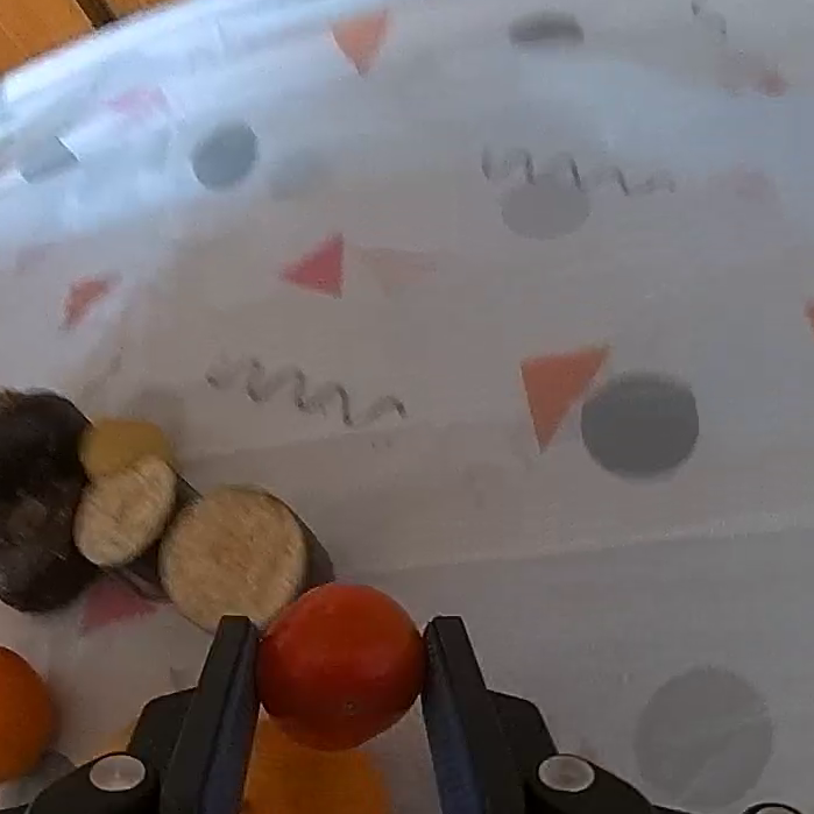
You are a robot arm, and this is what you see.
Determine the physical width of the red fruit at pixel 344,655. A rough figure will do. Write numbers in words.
three centimetres
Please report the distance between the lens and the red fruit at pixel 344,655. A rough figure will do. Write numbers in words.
ten centimetres
